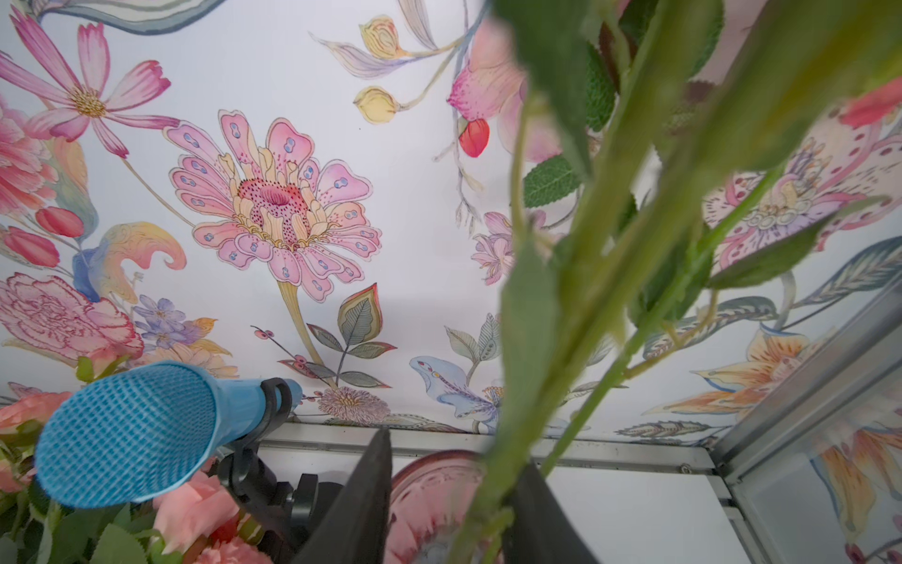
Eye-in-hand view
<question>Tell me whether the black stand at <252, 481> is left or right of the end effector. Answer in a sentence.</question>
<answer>To center on the black stand at <252, 481>, the arm must translate left.</answer>
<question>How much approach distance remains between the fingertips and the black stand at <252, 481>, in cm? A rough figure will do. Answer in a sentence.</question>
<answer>Along the gripper's pointing direction, the black stand at <252, 481> lies ahead of the fingertips by 6 cm.</answer>
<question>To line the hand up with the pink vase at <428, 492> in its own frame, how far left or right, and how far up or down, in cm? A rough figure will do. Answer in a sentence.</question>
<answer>It's 1 cm left and 8 cm down in the gripper's frame.</answer>
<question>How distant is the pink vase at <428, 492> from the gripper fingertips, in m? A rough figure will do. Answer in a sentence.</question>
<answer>The distance separating the pink vase at <428, 492> from the fingertips is 0.09 m.</answer>
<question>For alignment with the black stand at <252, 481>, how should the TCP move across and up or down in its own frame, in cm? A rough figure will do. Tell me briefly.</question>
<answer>You'd move 12 cm left and 11 cm down.</answer>
